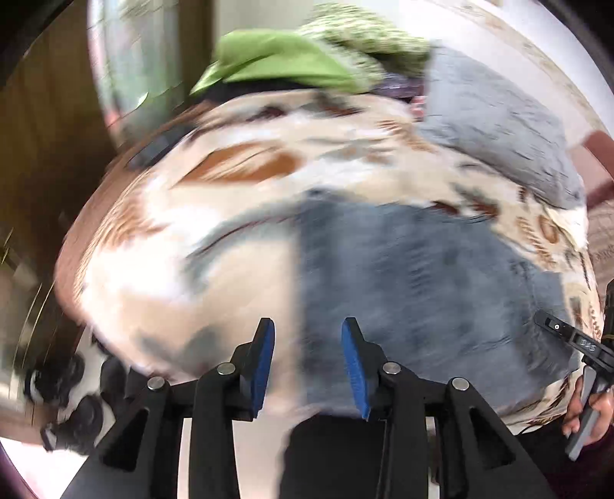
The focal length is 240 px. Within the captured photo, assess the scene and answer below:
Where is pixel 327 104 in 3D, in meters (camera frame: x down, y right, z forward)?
(-0.361, 0.049, 0.447)

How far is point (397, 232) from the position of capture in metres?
0.197

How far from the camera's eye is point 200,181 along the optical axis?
260mm

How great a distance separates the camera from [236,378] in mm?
70

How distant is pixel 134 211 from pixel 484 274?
1.399 ft

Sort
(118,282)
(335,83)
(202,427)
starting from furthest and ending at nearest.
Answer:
(335,83), (118,282), (202,427)

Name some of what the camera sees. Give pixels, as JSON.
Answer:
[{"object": "grey pillow", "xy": [498, 123]}]

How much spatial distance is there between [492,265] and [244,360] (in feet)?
0.990

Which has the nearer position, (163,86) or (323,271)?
(323,271)

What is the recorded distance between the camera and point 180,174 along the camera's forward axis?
0.266 m

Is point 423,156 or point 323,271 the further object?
point 423,156

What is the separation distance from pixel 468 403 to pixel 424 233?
0.178 metres

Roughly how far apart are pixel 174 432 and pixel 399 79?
857mm

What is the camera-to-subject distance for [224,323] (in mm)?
183

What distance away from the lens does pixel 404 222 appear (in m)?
0.201

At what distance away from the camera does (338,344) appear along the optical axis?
162 millimetres

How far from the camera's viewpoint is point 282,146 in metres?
0.324

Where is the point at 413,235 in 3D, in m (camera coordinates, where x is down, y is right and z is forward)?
(-0.025, 0.098, 0.197)
